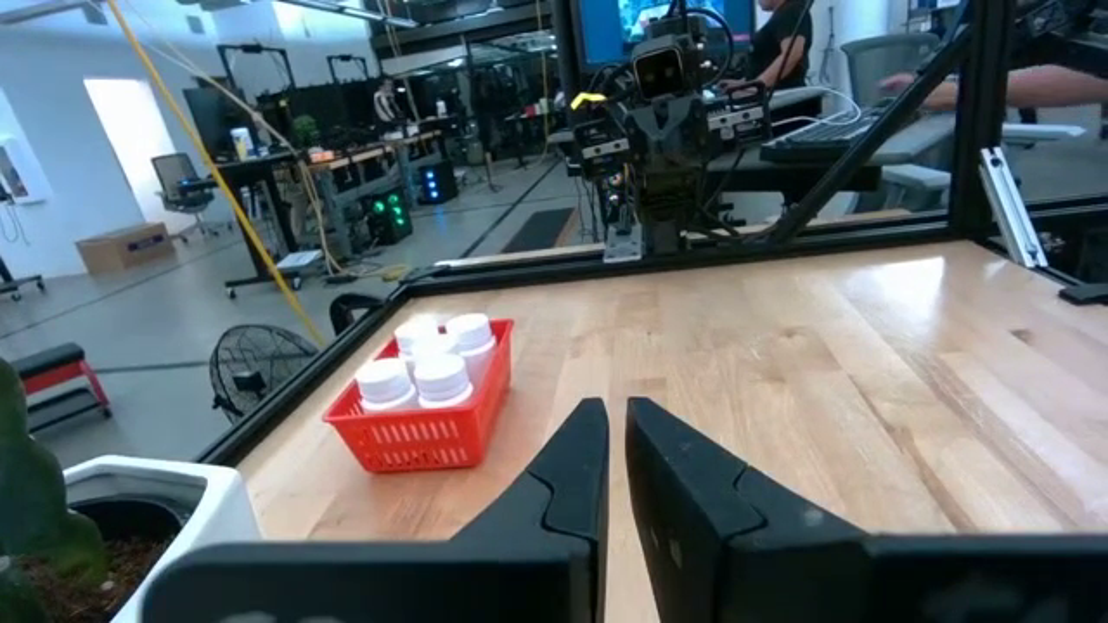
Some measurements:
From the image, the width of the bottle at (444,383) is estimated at 36 millimeters.
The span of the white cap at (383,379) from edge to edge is 34 millimeters.
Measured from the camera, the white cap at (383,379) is 389 millimeters away.
